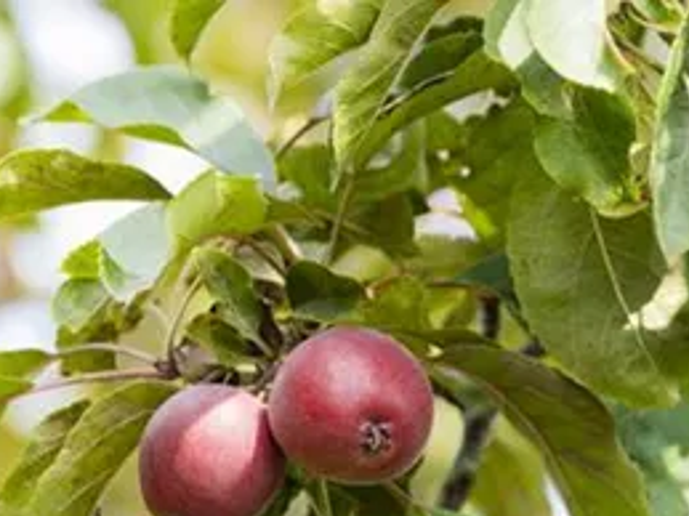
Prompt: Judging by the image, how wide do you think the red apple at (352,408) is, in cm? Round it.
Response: About 4 cm.

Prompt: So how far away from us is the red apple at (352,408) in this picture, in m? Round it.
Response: About 0.96 m.

